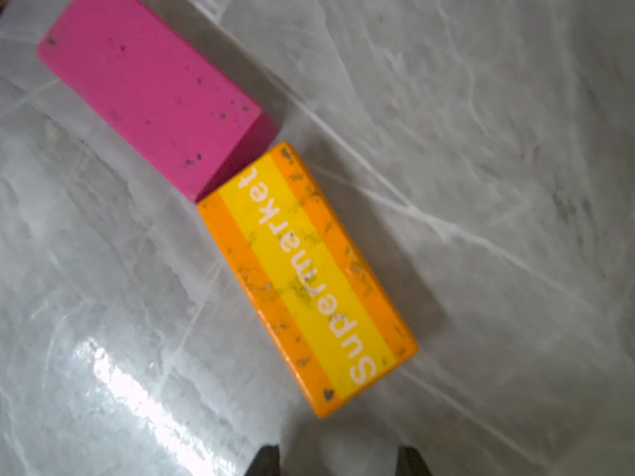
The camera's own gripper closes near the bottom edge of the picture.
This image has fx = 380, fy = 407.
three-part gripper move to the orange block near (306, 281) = 0.01 metres left, 0.04 metres up, 0.01 metres forward
